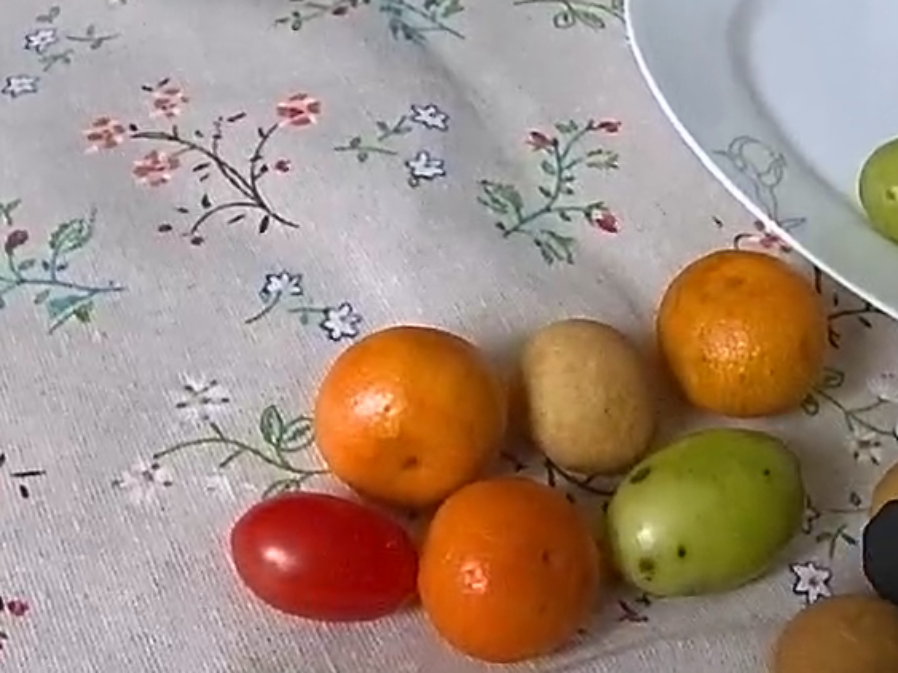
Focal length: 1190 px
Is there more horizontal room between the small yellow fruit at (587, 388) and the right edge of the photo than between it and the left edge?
no
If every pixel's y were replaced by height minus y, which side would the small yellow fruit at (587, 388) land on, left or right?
right
